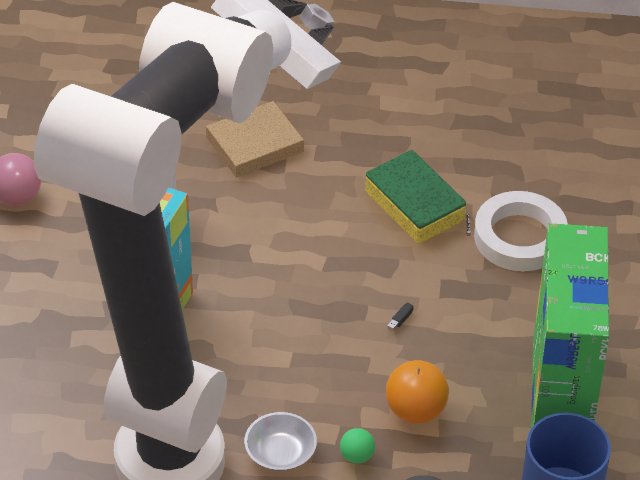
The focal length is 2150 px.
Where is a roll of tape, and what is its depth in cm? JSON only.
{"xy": [512, 207], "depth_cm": 269.6}
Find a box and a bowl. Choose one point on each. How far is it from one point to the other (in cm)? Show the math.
Box: at (571, 322), depth ≈ 231.4 cm
Bowl: at (280, 441), depth ≈ 245.6 cm
Offset across the image ≈ 34.6 cm
Depth offset = 245.6 − 231.4 = 14.2 cm
Straight-line distance = √(offset across the image² + depth offset²) = √(34.6² + 14.2²) = 37.4 cm
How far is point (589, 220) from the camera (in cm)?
270.3
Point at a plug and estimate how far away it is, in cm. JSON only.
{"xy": [401, 316], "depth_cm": 257.6}
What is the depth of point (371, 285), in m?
2.625
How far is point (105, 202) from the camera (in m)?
1.985
